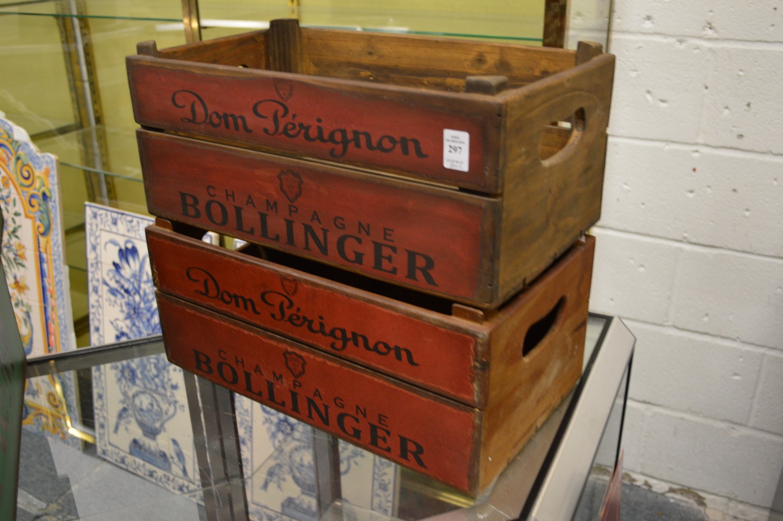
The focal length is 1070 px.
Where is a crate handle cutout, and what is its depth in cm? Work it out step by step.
Pixel: (543, 327)
Edges: (522, 355), (565, 297)
Span in the image = sqrt((565 - 522)**2 + (355 - 297)**2) = 72 px
Physical span ~ 9.4 cm
Depth = focal length * physical span / span in the image = 1070 * 9.4 / 72 = 139.7 cm
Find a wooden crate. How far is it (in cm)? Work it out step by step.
Pixel: (390, 134)
Edges: (135, 114), (601, 177)
Span in the image = sqrt((601 - 135)**2 + (177 - 114)**2) = 470 px
Physical span ~ 52.5 cm
Depth = focal length * physical span / span in the image = 1070 * 52.5 / 470 = 119.5 cm
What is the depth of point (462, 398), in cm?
117.4
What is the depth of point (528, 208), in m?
1.141
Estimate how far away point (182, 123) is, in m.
1.299
